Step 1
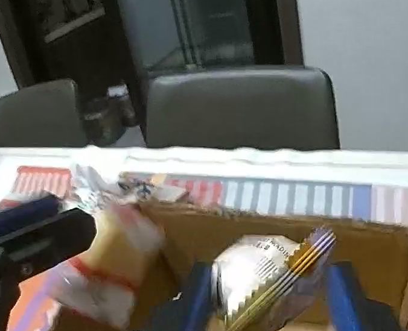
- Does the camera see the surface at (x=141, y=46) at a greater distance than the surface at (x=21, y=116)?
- yes
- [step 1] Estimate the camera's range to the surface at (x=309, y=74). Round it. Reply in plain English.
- It's 61 centimetres away.
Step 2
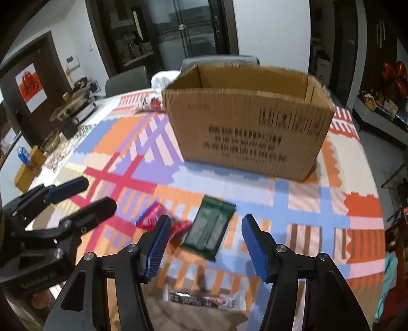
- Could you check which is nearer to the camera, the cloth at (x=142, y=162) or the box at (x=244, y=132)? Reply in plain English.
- That's the box.
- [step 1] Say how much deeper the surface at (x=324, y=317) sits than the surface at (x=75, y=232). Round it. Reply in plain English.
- 17 centimetres farther.
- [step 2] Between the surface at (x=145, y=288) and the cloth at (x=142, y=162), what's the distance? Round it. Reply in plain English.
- They're about 26 centimetres apart.
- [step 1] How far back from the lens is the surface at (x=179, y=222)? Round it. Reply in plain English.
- Roughly 31 centimetres from the viewpoint.
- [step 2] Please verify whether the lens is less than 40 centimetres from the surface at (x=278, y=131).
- yes
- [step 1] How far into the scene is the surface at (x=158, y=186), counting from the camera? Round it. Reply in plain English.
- About 52 centimetres.
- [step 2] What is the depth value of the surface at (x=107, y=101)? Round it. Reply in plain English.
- 75 centimetres.
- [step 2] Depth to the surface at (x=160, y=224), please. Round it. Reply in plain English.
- Its depth is about 11 centimetres.
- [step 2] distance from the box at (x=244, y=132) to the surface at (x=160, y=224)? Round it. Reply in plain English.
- Looks like 16 centimetres.
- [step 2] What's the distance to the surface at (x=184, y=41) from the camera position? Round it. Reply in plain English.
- Maybe 108 centimetres.
